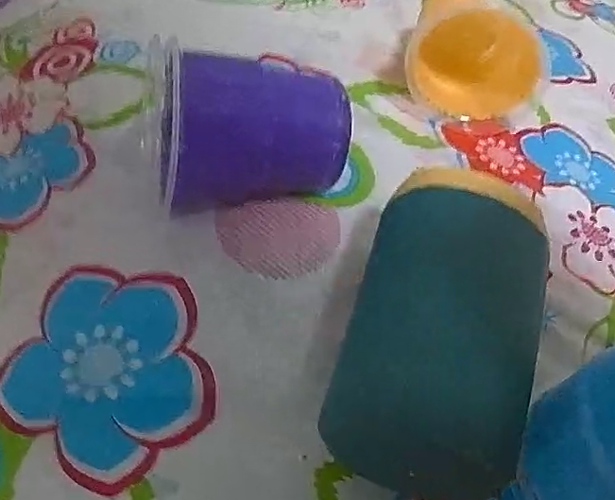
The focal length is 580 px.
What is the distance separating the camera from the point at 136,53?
1.119ft

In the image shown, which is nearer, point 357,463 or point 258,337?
point 357,463

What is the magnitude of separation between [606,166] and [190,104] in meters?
0.251

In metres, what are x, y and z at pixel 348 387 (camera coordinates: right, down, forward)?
(0.012, 0.040, 0.166)

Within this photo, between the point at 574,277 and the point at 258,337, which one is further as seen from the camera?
the point at 574,277

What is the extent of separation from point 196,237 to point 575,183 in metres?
0.210

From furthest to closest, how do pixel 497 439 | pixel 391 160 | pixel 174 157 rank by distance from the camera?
1. pixel 391 160
2. pixel 174 157
3. pixel 497 439

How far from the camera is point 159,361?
211 millimetres

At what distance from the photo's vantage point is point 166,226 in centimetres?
25.3

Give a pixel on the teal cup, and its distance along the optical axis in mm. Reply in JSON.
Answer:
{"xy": [436, 342], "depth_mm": 167}

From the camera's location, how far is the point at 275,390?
0.683 ft

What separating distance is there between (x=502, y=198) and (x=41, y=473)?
19.2 cm

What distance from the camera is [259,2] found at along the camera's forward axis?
39.4cm

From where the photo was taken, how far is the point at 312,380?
0.699 ft

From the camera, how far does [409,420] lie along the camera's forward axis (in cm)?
15.6

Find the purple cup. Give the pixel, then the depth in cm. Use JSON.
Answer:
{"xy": [252, 134], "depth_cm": 22.2}

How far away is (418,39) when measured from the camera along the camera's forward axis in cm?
29.6

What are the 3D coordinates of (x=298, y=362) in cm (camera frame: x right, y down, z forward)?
(-0.4, 4.2, 21.7)

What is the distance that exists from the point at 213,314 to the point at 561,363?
148 millimetres

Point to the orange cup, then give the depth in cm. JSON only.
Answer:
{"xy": [469, 54], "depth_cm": 29.8}
